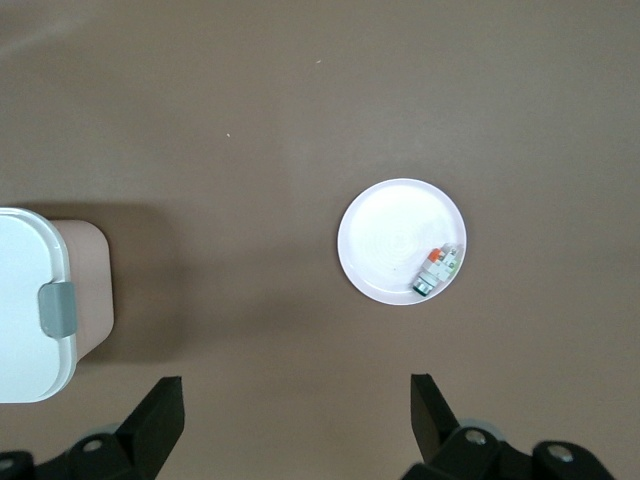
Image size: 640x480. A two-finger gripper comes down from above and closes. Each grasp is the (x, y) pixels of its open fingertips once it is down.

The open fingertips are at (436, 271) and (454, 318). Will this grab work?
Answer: No

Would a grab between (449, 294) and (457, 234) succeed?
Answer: No

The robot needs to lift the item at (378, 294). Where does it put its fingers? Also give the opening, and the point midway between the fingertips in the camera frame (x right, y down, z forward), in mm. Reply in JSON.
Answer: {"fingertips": [[426, 303], [432, 244]], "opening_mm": 88, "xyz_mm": [158, 48, 569]}

